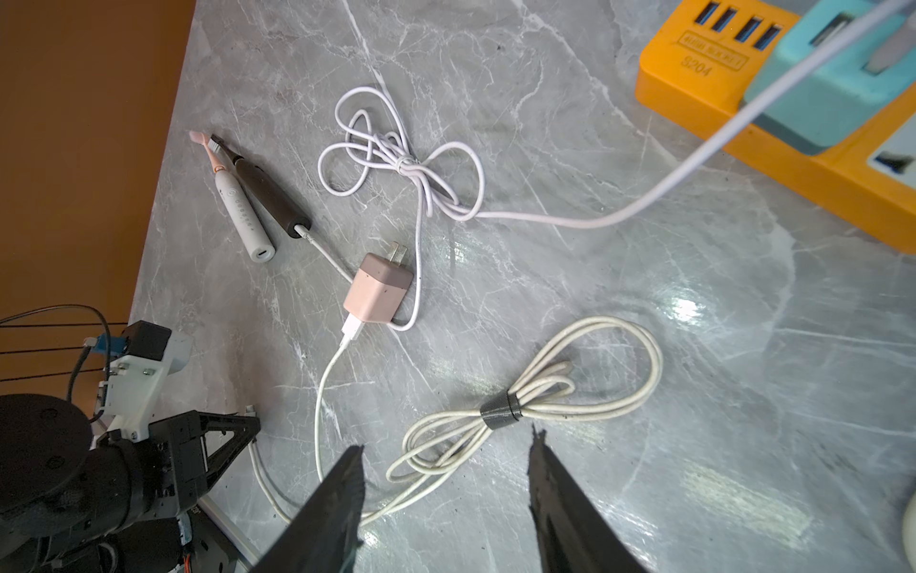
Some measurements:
What is the full left/right, up/down, forward/back move of the jaws toward the power strip at (693, 64) in mm?
Answer: 129mm right; 107mm up; 139mm forward
how much do we shift the wrist sideways to center the fingers on the adapter at (379, 292)
In mm, please.
Answer: 54mm left
if the hand moves 120mm straight ahead, does it still fall short of the adapter at (379, 292)
Answer: yes
